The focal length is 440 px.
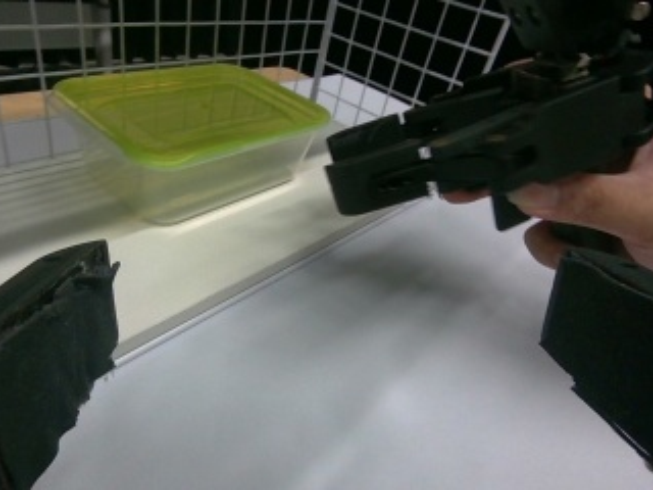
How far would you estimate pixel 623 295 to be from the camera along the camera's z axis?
3.12 inches

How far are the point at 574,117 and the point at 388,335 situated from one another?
0.440ft

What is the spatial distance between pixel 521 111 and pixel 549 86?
2.6 centimetres

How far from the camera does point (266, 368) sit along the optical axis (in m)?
0.206

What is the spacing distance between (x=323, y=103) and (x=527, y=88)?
315mm

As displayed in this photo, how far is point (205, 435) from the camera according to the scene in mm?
173

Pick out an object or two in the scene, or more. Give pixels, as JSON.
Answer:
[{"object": "container", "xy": [190, 123]}]

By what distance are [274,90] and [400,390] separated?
0.215 m

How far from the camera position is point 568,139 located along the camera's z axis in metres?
0.170

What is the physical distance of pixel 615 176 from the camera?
185 mm

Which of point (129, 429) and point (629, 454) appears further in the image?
point (629, 454)

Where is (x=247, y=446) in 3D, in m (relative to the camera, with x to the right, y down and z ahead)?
(-0.032, 0.081, 0.175)

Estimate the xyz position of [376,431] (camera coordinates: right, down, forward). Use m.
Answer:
(0.021, 0.082, 0.196)

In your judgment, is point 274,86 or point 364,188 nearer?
point 364,188

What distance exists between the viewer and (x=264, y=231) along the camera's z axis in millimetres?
265

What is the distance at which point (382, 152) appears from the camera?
185 mm

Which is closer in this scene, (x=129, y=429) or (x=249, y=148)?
(x=129, y=429)

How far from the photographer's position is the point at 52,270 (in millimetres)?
71
